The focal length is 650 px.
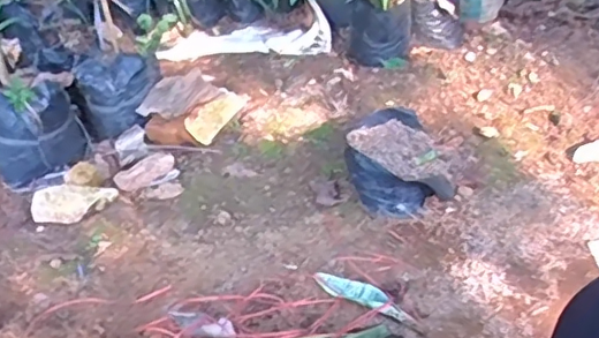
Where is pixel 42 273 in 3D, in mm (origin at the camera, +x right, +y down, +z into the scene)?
(-440, 181, 1141)

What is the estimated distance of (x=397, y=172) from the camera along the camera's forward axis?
3.498ft

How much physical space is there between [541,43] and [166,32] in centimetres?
92.4

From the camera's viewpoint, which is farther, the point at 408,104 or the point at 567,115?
the point at 408,104

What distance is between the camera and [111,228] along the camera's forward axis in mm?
1213

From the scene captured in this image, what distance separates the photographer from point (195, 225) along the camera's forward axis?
3.889 ft

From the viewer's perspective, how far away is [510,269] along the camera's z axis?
0.996 metres

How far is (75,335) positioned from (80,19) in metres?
0.909

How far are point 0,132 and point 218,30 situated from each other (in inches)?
24.84

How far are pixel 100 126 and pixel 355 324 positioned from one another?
0.741 metres

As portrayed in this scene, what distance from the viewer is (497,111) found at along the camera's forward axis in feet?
4.335

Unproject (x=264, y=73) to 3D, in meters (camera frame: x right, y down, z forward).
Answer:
(-0.083, -0.228, 1.598)

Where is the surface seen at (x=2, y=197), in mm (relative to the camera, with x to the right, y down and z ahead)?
(-586, 59, 1333)

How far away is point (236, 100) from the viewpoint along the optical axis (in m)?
1.373

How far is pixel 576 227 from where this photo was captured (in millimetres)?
1034

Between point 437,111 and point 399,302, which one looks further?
point 437,111

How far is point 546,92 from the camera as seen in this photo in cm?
132.7

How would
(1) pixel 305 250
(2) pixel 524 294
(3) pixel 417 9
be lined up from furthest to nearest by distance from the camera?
(3) pixel 417 9 → (1) pixel 305 250 → (2) pixel 524 294

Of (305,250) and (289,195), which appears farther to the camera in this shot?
(289,195)

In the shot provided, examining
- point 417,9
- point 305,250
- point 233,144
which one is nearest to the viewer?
point 305,250

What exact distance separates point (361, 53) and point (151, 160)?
23.04 inches

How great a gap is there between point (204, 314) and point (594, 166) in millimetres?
726

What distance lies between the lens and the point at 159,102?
1.332 meters
